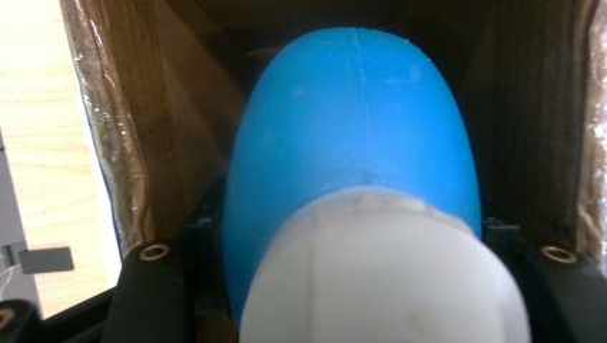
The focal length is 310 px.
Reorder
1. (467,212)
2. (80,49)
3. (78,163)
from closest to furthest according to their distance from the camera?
1. (80,49)
2. (467,212)
3. (78,163)

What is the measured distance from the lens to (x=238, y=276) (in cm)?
8.4

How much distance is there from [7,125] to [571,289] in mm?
360

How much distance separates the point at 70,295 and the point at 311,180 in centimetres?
30.8

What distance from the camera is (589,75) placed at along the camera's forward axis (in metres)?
0.063

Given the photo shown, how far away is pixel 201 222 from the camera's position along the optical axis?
88 millimetres

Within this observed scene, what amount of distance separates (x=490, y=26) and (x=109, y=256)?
305mm

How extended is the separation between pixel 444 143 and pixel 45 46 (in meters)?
0.303

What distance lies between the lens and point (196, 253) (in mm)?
86

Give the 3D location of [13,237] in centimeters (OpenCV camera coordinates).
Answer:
(-25.6, 5.8, 27.2)

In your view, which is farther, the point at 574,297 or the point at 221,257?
the point at 221,257

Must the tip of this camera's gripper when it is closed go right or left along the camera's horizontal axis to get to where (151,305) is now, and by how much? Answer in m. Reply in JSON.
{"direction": "left", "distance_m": 0.041}

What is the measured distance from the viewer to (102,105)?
6.4 cm

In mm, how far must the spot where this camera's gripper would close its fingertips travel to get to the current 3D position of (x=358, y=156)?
39

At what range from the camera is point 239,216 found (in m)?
0.083

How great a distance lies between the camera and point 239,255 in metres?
0.083

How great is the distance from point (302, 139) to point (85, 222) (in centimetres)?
26.6

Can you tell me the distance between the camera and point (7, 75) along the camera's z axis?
0.248 m

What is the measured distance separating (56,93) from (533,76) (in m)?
0.310

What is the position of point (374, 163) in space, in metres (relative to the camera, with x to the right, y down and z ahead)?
(0.017, -0.002, 0.076)

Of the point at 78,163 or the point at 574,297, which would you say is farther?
the point at 78,163

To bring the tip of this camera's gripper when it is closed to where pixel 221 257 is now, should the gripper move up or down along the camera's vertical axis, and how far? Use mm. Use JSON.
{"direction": "down", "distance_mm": 17}

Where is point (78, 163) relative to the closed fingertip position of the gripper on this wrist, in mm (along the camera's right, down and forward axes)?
(-196, -14, 141)

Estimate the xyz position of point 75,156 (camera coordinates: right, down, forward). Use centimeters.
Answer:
(-18.8, -1.3, 25.4)

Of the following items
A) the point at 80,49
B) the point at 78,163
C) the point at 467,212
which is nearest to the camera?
the point at 80,49

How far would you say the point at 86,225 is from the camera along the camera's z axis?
26.2 cm

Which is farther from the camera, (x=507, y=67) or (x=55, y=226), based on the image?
(x=55, y=226)
